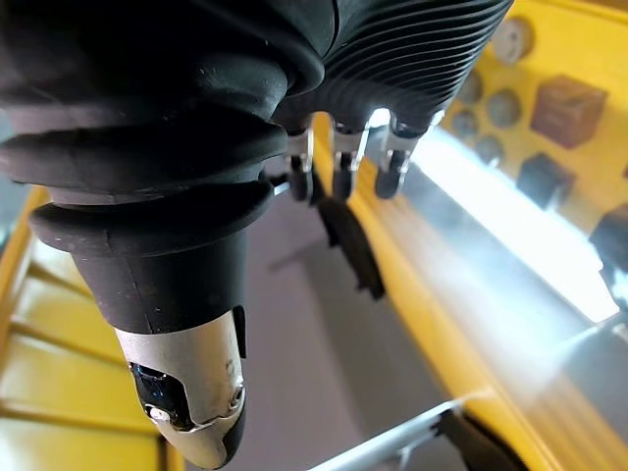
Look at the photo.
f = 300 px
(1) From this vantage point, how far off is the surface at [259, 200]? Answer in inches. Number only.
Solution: 2.5
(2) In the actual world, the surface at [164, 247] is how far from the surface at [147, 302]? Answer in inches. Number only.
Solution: 0.6
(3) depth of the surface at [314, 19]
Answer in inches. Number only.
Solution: 2.3
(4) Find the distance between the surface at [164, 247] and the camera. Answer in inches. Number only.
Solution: 2.1
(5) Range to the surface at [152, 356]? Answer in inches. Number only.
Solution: 2.6
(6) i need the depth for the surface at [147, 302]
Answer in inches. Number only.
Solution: 2.4
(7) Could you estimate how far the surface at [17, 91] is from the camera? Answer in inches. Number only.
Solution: 1.7
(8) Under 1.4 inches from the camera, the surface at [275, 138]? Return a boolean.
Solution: False
